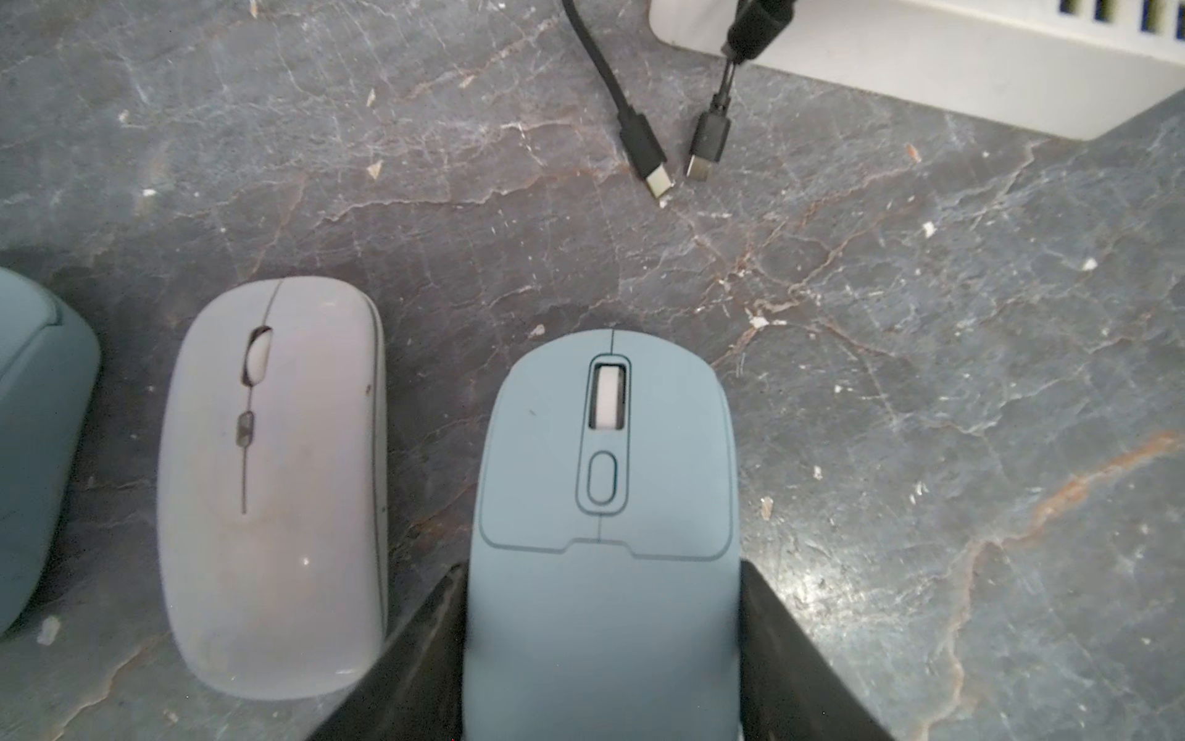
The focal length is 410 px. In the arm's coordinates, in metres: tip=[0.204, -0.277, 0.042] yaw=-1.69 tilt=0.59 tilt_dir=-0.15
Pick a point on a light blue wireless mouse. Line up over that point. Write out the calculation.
Light blue wireless mouse: at (648, 443)
Where the gripper would land: (597, 550)
Offset right in the image ≈ 0.012 m
Offset up in the image ≈ 0.032 m
Image right, in the arm's axes = (cos(yaw), sin(yaw)) = (cos(-1.69), sin(-1.69)) = (-0.119, -0.993)
Image up, in the arm's axes = (-sin(yaw), cos(yaw)) = (0.993, -0.119)
Move = offset right × image right + offset up × image up = 0.012 × (-0.119, -0.993) + 0.032 × (0.993, -0.119) = (0.030, -0.016) m
Target = tip + move = (0.204, -0.277) + (0.030, -0.016) = (0.234, -0.293) m
Length of the move = √(0.030² + (-0.016)²) = 0.034 m
Lined up to begin with (within 0.02 m)? 0.034 ≥ 0.02, so no
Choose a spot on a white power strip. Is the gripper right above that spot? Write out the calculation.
White power strip: at (1059, 68)
Where the gripper would land: (597, 550)
Offset right in the image ≈ 0.133 m
Offset up in the image ≈ 0.128 m
Image right, in the arm's axes = (cos(yaw), sin(yaw)) = (cos(-1.69), sin(-1.69)) = (-0.119, -0.993)
Image up, in the arm's axes = (-sin(yaw), cos(yaw)) = (0.993, -0.119)
Move = offset right × image right + offset up × image up = 0.133 × (-0.119, -0.993) + 0.128 × (0.993, -0.119) = (0.111, -0.147) m
Target = tip + move = (0.204, -0.277) + (0.111, -0.147) = (0.315, -0.424) m
Length of the move = √(0.111² + (-0.147)²) = 0.184 m
Lined up (within 0.02 m)? 0.184 ≥ 0.02, so no
